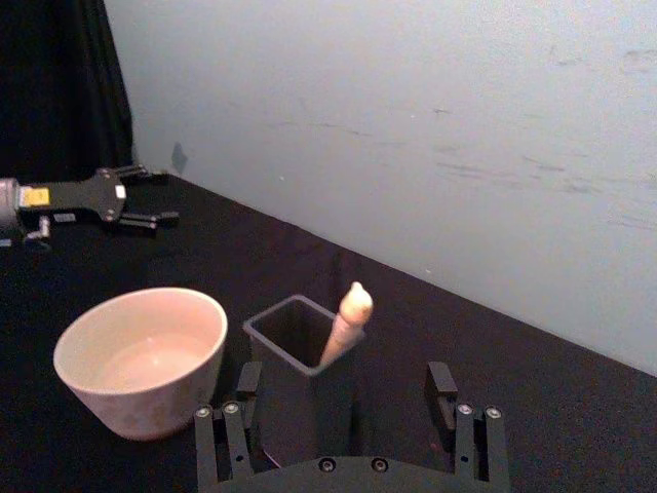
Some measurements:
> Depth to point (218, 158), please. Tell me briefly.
79.4 centimetres from the camera.
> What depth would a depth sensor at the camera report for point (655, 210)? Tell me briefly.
Looks like 35.7 centimetres.
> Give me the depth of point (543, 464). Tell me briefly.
About 31.5 centimetres from the camera.
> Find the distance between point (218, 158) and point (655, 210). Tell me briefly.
68.4 centimetres
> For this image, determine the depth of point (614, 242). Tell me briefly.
Depth: 38.6 centimetres.
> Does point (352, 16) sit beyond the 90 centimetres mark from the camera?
no
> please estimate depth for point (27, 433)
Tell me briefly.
It's about 32.6 centimetres away.
